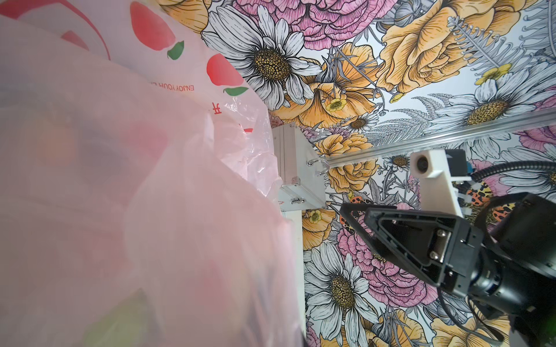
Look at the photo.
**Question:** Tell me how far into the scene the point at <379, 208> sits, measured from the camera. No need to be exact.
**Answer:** 21 cm

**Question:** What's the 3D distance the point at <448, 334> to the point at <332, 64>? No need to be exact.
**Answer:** 82 cm

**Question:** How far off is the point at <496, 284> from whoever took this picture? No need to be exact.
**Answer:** 20 cm

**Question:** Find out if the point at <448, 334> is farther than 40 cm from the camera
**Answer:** yep

